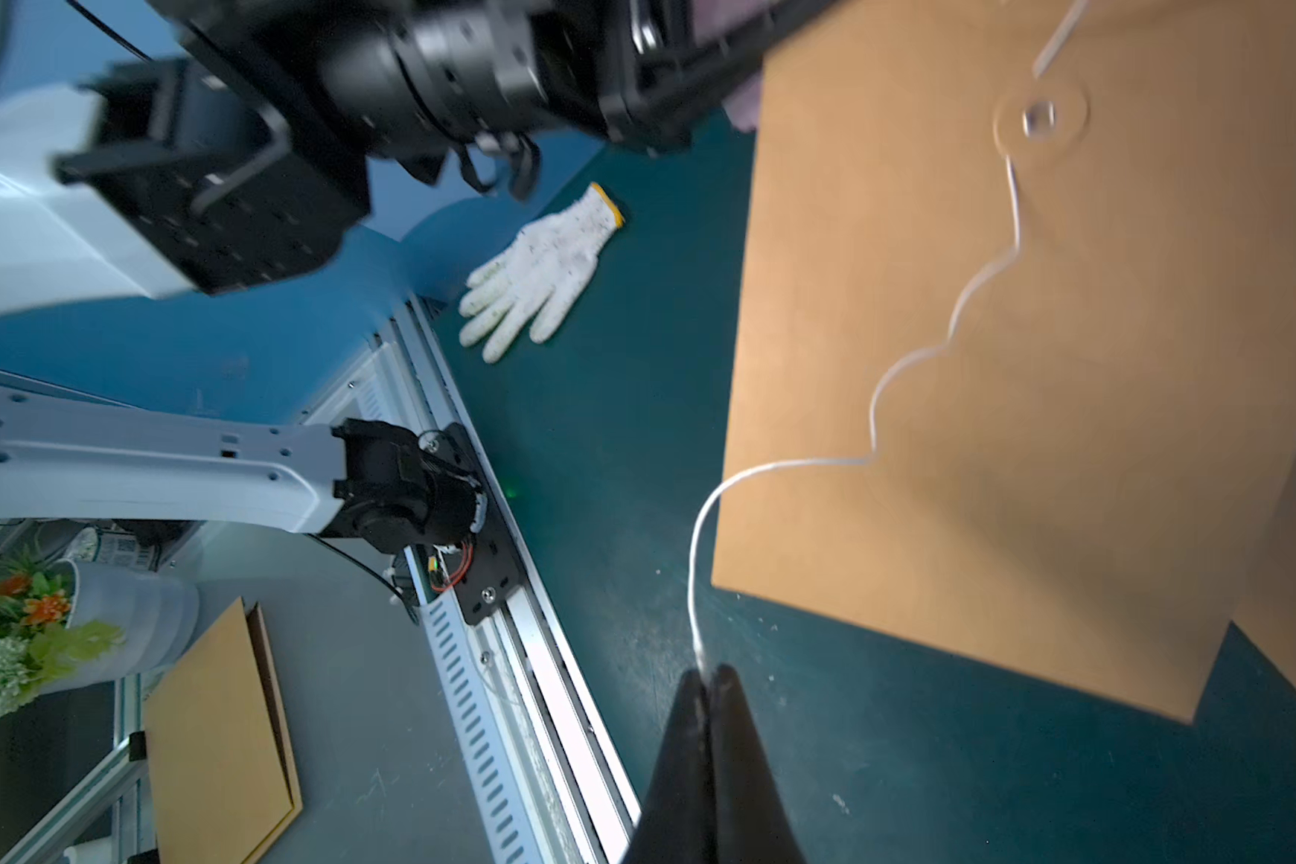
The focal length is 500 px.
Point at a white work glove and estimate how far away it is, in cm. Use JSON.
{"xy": [540, 271], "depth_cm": 58.9}
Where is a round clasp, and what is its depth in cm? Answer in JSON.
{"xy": [1039, 119], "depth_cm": 14.4}
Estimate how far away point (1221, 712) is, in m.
0.276
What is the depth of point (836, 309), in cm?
17.2
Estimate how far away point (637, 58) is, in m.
0.152
